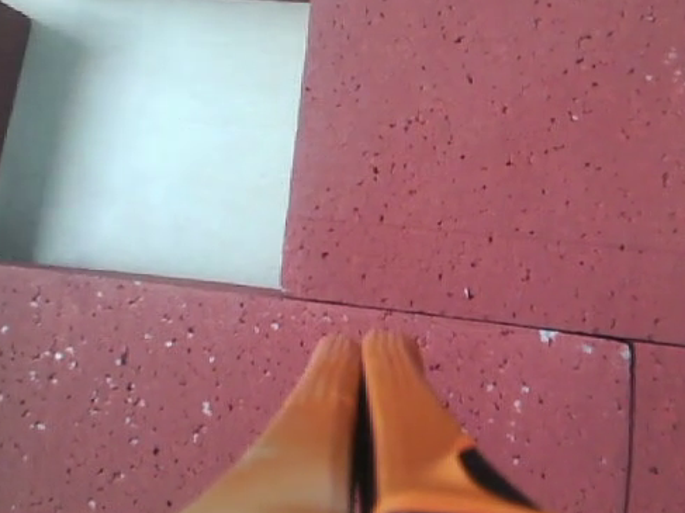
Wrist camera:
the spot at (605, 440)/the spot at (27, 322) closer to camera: The spot at (605, 440).
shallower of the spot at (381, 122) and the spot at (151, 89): The spot at (381, 122).
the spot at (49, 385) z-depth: 0.240m.
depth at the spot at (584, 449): 0.209m.
